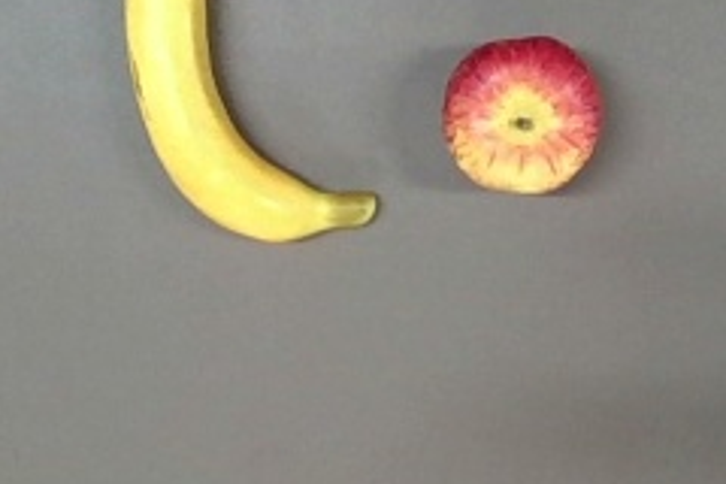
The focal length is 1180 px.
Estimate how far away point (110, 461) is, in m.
0.641
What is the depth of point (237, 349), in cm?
62.6
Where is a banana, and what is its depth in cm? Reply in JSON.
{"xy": [237, 189], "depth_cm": 57.2}
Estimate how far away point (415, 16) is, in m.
0.587
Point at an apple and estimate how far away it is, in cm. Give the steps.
Pixel: (521, 98)
Edges: (443, 114), (600, 114)
Size in the image = 600 - 443 = 157 px
Real size ≈ 7.2 cm
Distance = focal length · real size / size in the image = 1180 · 7.2 / 157 = 54.1 cm
